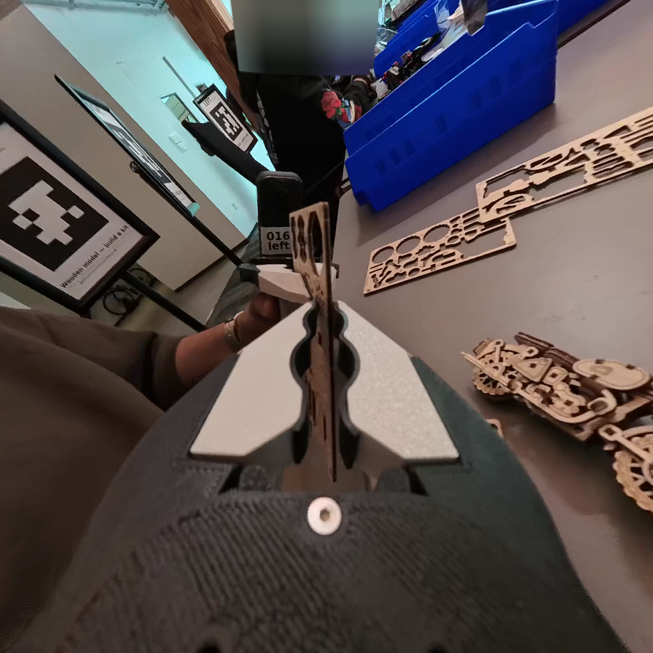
Q: Tell me: the spot at pixel x=595, y=370 or the spot at pixel x=123, y=42, which is nearer the camera? Answer in a sentence.
A: The nearer one is the spot at pixel x=595, y=370.
Q: Tell me: the spot at pixel x=600, y=434 or the spot at pixel x=157, y=271, which is nearer the camera? Answer in a sentence.
A: The nearer one is the spot at pixel x=600, y=434.
Q: Tell me: the spot at pixel x=561, y=209 or the spot at pixel x=72, y=2, which is nearer the camera? Answer in a sentence.
A: The nearer one is the spot at pixel x=561, y=209.
Q: How far off is the spot at pixel x=9, y=23 from whoever took this picture? Tell me briefly.
A: About 262 cm.
